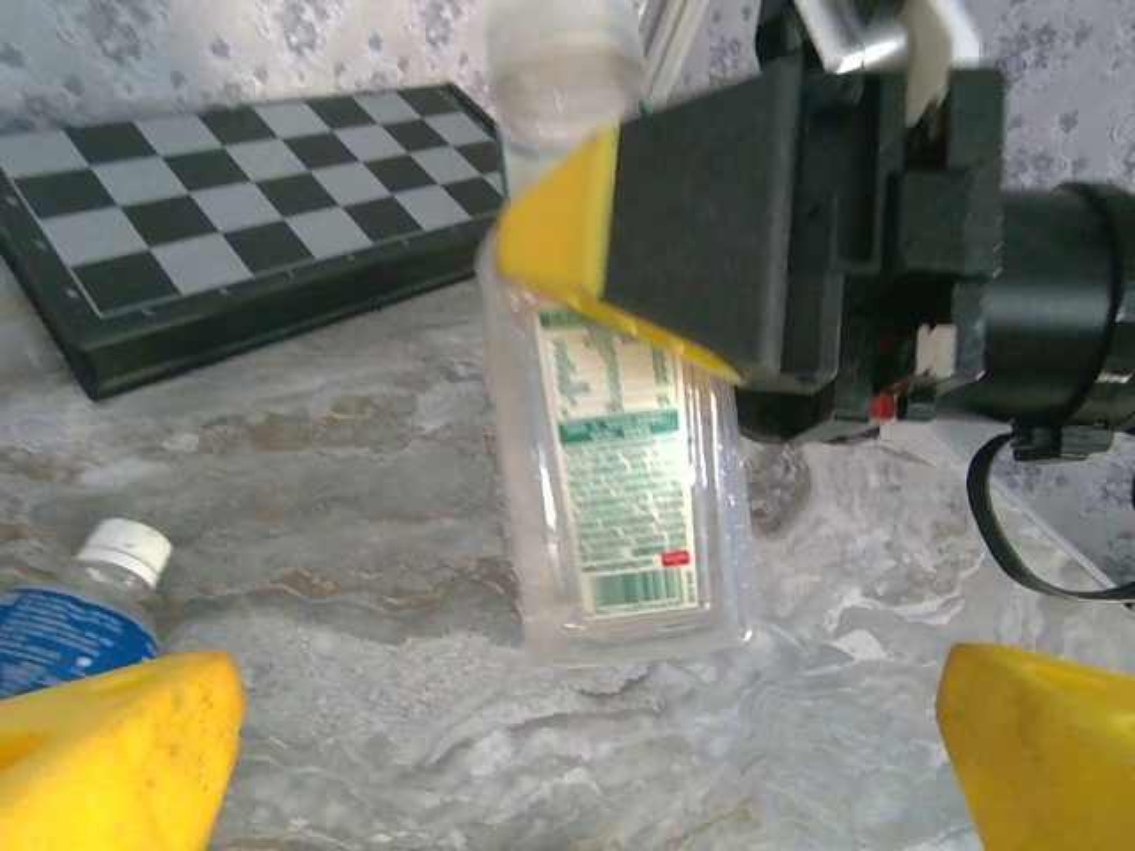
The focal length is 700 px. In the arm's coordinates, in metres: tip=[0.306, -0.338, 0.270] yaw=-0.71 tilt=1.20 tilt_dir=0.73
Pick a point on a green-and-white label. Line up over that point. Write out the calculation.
Green-and-white label: pixel (616, 394)
Going straight down, the gripper lands: below the image
Error right in the image ~ 0.012 m
Error up in the image ~ 0.074 m
Image right, in the arm's axes = (cos(yaw), sin(yaw)) = (cos(-0.71), sin(-0.71)) = (0.758, -0.652)
Image up, in the arm's axes = (-sin(yaw), cos(yaw)) = (0.652, 0.758)
Move = error right * image right + error up * image up = 0.012 * (0.758, -0.652) + 0.074 * (0.652, 0.758) = (0.057, 0.048) m
Goal = tip + move = (0.306, -0.338) + (0.057, 0.048) = (0.363, -0.290) m
Length of the move = sqrt(0.057**2 + 0.048**2) = 0.075 m
Already lined up (within 0.02 m)? 0.075 >= 0.02, so no
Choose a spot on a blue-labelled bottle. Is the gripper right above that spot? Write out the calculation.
Blue-labelled bottle: pixel (77, 624)
Going straight down, the gripper lands: below the image
Error right in the image ~ -0.129 m
Error up in the image ~ 0.075 m
Image right, in the arm's axes = (cos(yaw), sin(yaw)) = (cos(-0.71), sin(-0.71)) = (0.758, -0.652)
Image up, in the arm's axes = (-sin(yaw), cos(yaw)) = (0.652, 0.758)
Move = error right * image right + error up * image up = -0.129 * (0.758, -0.652) + 0.075 * (0.652, 0.758) = (-0.049, 0.141) m
Goal = tip + move = (0.306, -0.338) + (-0.049, 0.141) = (0.257, -0.197) m
Length of the move = sqrt((-0.049)**2 + 0.141**2) = 0.149 m
Lined up (within 0.02 m)? 0.149 >= 0.02, so no
